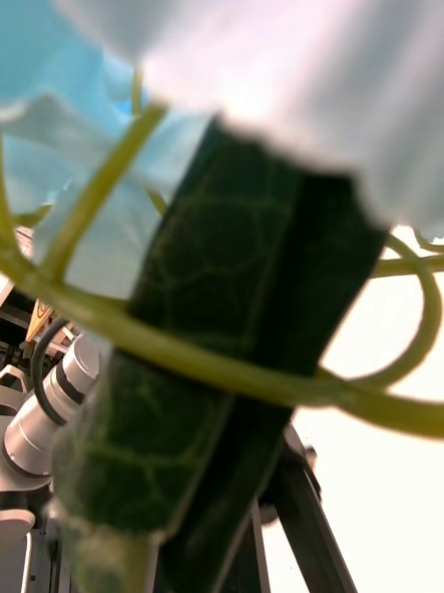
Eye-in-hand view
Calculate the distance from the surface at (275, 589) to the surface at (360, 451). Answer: 18.6 centimetres
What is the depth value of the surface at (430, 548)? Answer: 36.0 centimetres
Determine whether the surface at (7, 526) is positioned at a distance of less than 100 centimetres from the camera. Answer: yes
